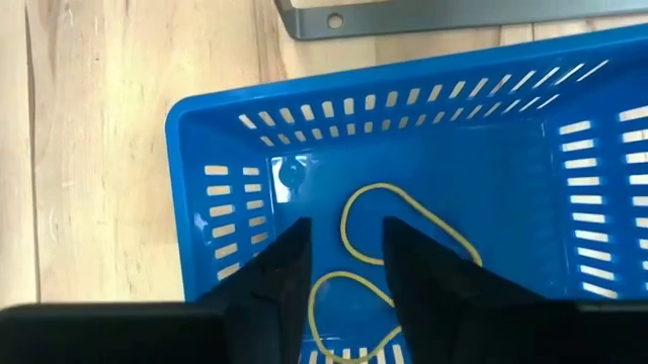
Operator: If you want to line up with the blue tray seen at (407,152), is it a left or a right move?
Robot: Right
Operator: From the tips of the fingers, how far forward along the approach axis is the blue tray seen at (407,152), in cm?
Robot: 4.4 centimetres
